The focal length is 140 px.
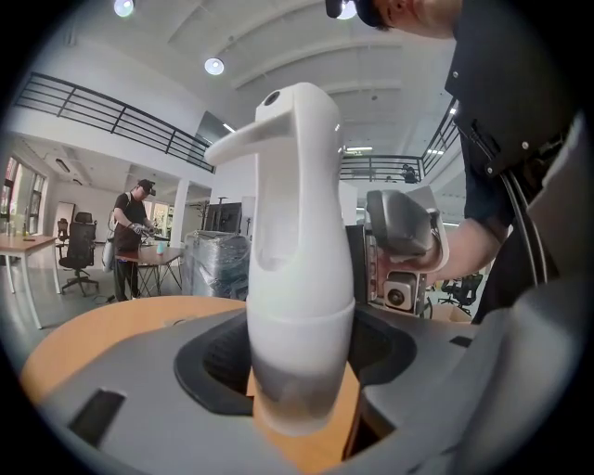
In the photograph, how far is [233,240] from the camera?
55.29 inches

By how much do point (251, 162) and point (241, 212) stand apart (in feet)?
5.45

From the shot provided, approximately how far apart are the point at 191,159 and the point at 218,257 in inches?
181.16

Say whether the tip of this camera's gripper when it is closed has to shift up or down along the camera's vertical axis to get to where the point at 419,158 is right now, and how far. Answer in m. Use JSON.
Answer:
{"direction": "up", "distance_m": 2.548}

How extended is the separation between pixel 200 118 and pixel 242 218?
168.08 inches

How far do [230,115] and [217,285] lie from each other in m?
6.46

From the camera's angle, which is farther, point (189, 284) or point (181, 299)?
point (189, 284)

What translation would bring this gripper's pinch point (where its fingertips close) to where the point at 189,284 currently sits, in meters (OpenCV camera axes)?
(-1.153, 0.474, 1.120)

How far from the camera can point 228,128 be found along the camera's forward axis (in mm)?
4811

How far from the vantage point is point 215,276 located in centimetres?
120.9

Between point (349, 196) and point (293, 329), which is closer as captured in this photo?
point (293, 329)

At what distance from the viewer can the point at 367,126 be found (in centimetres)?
496.1

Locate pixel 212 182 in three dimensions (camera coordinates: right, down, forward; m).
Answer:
(-2.962, -1.833, 4.253)

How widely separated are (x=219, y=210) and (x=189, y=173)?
1958 mm

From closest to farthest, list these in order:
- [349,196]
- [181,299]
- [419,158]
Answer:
[181,299] → [349,196] → [419,158]

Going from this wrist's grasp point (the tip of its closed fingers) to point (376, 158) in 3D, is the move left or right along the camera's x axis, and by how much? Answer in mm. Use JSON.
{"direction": "right", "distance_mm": 2596}

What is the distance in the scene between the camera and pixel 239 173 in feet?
12.08

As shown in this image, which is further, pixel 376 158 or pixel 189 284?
pixel 376 158

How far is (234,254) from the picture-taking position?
54.74 inches

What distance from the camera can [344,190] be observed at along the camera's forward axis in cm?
253.2

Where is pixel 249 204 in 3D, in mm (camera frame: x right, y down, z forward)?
(-1021, -645, 2836)

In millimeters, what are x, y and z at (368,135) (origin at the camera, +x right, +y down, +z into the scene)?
(3431, -4769, 5463)

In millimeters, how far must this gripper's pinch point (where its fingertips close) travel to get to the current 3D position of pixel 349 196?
2704

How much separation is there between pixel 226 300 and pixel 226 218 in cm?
281.3

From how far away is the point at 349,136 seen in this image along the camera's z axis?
5900 mm

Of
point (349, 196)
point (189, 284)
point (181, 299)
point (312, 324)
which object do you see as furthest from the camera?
point (349, 196)

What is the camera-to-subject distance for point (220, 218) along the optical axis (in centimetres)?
316.5
